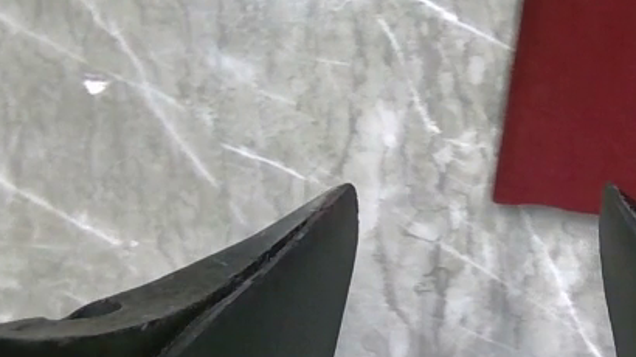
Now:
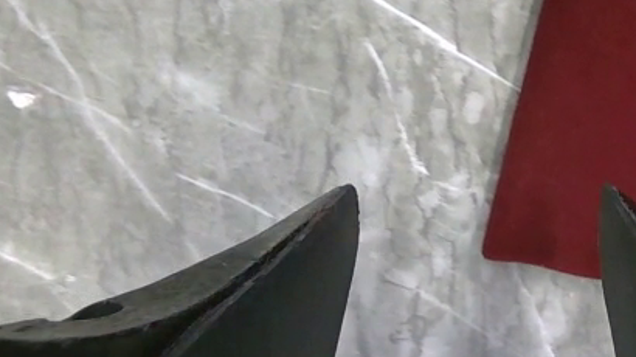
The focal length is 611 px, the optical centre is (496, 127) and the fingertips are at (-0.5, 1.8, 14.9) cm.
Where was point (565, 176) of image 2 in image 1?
[564, 126]
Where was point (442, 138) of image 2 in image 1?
[451, 99]
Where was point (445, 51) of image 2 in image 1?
[448, 22]
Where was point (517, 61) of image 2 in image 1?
[511, 25]
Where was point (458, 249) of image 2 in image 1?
[472, 201]
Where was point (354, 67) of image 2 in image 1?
[370, 41]
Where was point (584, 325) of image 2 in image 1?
[597, 271]
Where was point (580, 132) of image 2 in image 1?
[574, 84]
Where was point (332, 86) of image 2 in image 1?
[352, 58]
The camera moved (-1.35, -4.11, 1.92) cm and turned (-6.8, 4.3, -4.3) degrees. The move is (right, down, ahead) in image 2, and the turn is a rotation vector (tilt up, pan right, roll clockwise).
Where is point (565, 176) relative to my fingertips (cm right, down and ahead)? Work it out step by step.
Same point in image 1: (564, 126)
Lens distortion: small
Without the rotation = (564, 126) rotated by (6.8, -4.3, 4.3) degrees = (521, 57)
Disparity in y = 57 − 176 = -119 px
Pixels from centre = 57 − 127 = -70 px
Depth = (focal length × move down − pixels from centre × move ahead) / disparity = (611 × (-4.11) − (-70) × 1.92) / (-119) = (-2511.21 − (-134.4)) / (-119) = -2376.81 / (-119) = 20.0 cm
Right of the camera = (x − centre x) × depth / focal length = (565 − 496) × 20.0 / 611 = 2.3 cm
Down from the camera = (y − centre y) × depth / focal length = (176 − 127) × 20.0 / 611 = 1.6 cm
Offset = (right, down, depth) − fingertips = (2.3, 1.6, 20.0) − (-0.5, 1.8, 14.9) = (2.8, -0.2, 5.1) cm
Would closing now pinch that exact spot? no
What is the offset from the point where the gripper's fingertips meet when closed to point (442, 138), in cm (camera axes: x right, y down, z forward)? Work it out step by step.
Same point in image 1: (451, 99)
Lens distortion: small
Without the rotation = (451, 99) rotated by (6.8, -4.3, 4.3) degrees = (409, 20)
Disparity in y = 20 − 138 = -118 px
Pixels from centre = 20 − 127 = -107 px
Depth = (focal length × move down − pixels from centre × move ahead) / disparity = (611 × (-4.11) − (-107) × 1.92) / (-118) = (-2511.21 − (-205.44)) / (-118) = -2305.77 / (-118) = 19.5 cm
Right of the camera = (x − centre x) × depth / focal length = (442 − 496) × 19.5 / 611 = -1.7 cm
Down from the camera = (y − centre y) × depth / focal length = (138 − 127) × 19.5 / 611 = 0.4 cm
Offset = (right, down, depth) − fingertips = (-1.7, 0.4, 19.5) − (-0.5, 1.8, 14.9) = (-1.2, -1.4, 4.6) cm
Would closing now pinch that exact spot? no
